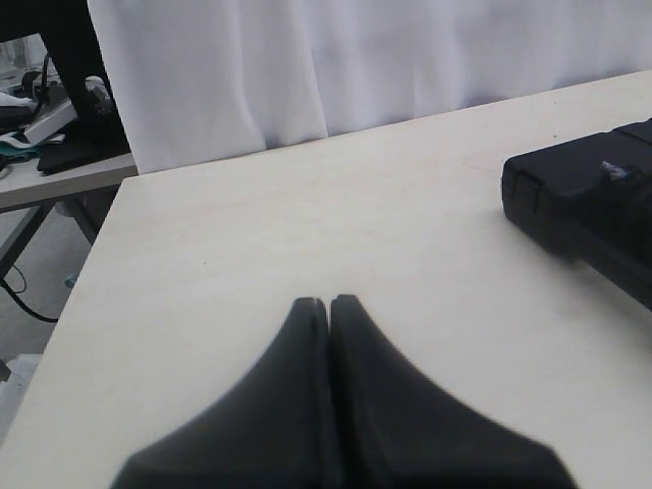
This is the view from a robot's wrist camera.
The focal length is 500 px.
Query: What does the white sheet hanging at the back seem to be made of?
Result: It seems to be made of fabric.
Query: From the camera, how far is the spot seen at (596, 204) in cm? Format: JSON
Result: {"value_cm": 36.6}
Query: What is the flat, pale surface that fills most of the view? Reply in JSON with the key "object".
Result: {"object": "table"}
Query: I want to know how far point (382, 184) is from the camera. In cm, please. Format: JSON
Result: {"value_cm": 55.2}
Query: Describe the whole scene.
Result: A pale tabletop stretches away from the camera, mostly bare, with dark gripper fingers at the bottom centre. A dark, boxy object sits on the right side, and a white sheet hangs along the back. At the upper left, another surface holds some dark and light items with cables.
